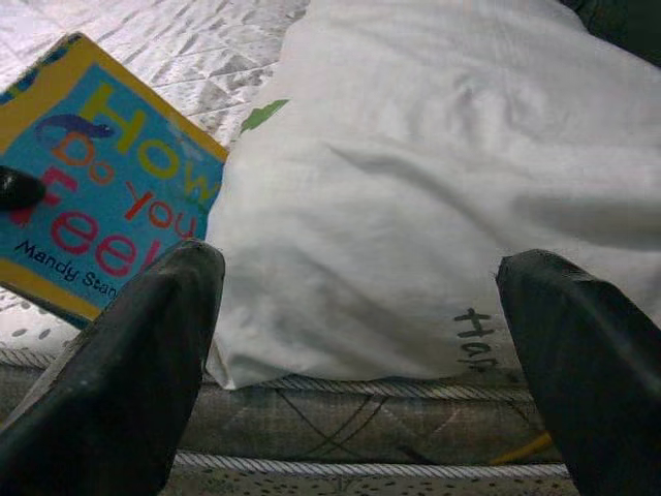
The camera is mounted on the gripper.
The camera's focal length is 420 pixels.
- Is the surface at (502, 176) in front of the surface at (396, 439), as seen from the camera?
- yes
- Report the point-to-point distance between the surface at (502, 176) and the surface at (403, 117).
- 6.6 centimeters
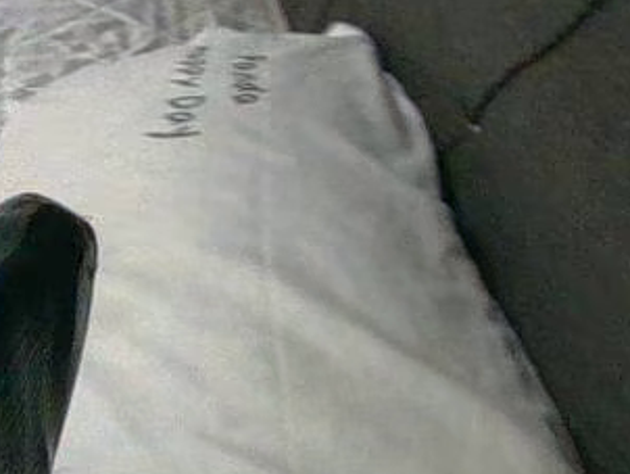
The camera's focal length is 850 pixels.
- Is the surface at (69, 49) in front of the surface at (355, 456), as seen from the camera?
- no
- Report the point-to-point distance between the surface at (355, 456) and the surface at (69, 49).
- 70.1 centimeters
